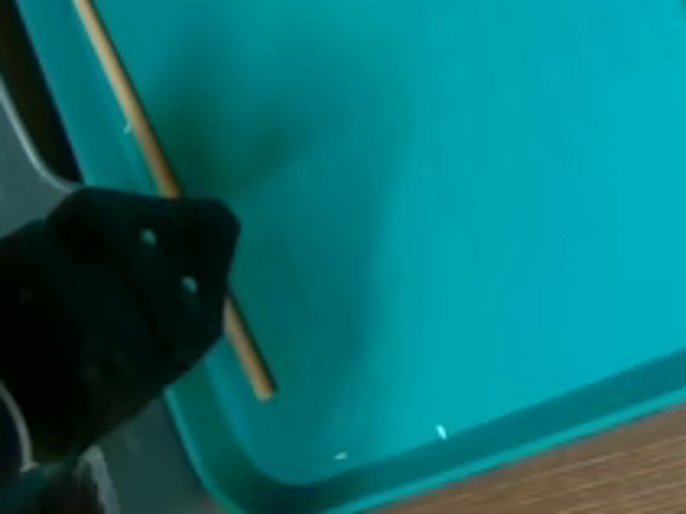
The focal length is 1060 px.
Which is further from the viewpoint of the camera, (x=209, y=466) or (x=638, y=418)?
(x=209, y=466)

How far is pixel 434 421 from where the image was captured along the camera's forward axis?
1.448ft

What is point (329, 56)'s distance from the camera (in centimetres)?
43.7

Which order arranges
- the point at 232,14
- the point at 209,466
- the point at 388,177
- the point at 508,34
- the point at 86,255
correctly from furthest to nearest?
the point at 209,466
the point at 232,14
the point at 388,177
the point at 508,34
the point at 86,255

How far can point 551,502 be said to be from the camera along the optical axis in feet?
1.380

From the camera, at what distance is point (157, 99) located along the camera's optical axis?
0.497 m

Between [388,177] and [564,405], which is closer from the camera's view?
[564,405]

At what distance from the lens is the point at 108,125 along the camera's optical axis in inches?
20.16

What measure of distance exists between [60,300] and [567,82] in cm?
18.0

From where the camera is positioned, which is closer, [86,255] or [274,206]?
[86,255]

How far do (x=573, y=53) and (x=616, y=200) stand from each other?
5.5cm

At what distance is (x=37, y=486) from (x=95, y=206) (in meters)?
0.277

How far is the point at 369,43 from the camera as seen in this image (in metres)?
0.424

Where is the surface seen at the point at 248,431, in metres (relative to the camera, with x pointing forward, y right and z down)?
(0.502, -0.038, 0.075)

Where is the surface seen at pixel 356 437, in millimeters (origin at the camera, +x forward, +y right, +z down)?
(467, 8, 75)

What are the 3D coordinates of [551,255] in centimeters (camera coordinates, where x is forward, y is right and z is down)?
(39.4, 7.8, 0.0)

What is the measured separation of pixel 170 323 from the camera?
1.192ft

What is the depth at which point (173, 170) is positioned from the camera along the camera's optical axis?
1.639 feet

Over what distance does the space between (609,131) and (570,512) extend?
15.1 centimetres

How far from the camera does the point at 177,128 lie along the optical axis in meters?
0.494

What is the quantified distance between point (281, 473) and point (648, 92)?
241 mm

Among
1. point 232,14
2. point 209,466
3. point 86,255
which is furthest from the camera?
point 209,466

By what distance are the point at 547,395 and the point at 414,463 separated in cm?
6.9
